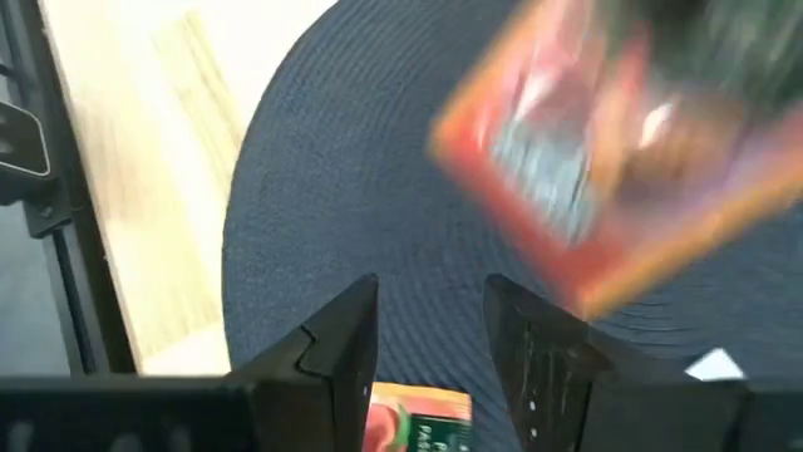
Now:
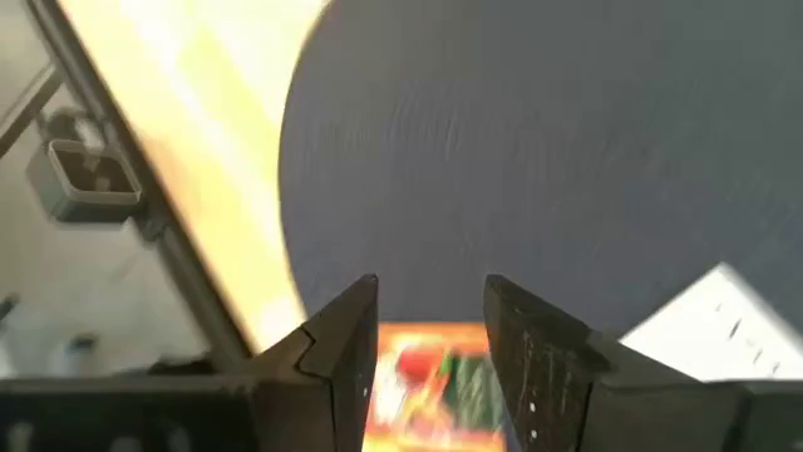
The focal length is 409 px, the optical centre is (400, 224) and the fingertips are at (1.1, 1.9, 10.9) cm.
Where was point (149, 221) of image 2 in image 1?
[50, 209]
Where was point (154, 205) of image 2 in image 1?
[66, 192]
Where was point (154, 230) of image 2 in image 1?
[52, 221]
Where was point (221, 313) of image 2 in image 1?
[113, 343]
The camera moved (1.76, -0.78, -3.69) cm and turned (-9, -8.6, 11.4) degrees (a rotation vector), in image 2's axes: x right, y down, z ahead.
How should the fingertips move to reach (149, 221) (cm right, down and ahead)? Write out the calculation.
Match in image 1: (50, 209)
Lens distortion: small
With the camera's turn undone = (50, 209) rotated by (9, 8.6, -11.4) degrees = (141, 207)
Shift in y = 207 − 221 = -14 px
Pixels from centre = 207 − 224 = -17 px
Depth = (focal length × move down − pixels from centre × move ahead) ÷ shift = (409 × (-0.78) − (-17) × (-3.69)) ÷ (-14) = (-319.02 − 62.73) ÷ (-14) = -381.75 ÷ (-14) = 27.3 cm
Right of the camera = (x − centre x) × depth ÷ focal length = (149 − 400) × 27.3 ÷ 409 = -16.8 cm
Down from the camera = (y − centre y) × depth ÷ focal length = (221 − 224) × 27.3 ÷ 409 = -0.2 cm
From the fingertips = (right, down, depth) − fingertips = (-16.8, -0.2, 27.3) − (1.1, 1.9, 10.9) = (-17.9, -2.1, 16.4) cm
Between the fingers? no
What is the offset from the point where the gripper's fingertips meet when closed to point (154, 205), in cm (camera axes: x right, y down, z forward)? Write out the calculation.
Match in image 1: (66, 192)
Lens distortion: small
With the camera's turn undone = (66, 192) rotated by (9, 8.6, -11.4) degrees = (149, 189)
Shift in y = 189 − 205 = -16 px
Pixels from centre = 189 − 224 = -35 px
Depth = (focal length × move down − pixels from centre × move ahead) ÷ shift = (409 × (-0.78) − (-35) × (-3.69)) ÷ (-16) = (-319.02 − 129.15) ÷ (-16) = -448.17 ÷ (-16) = 28.0 cm
Right of the camera ≈ -17.0 cm
Down from the camera ≈ -1.4 cm
From the fingertips = (right, down, depth) − fingertips = (-17.0, -1.4, 28.0) − (1.1, 1.9, 10.9) = (-18.1, -3.3, 17.1) cm
Between the fingers? no
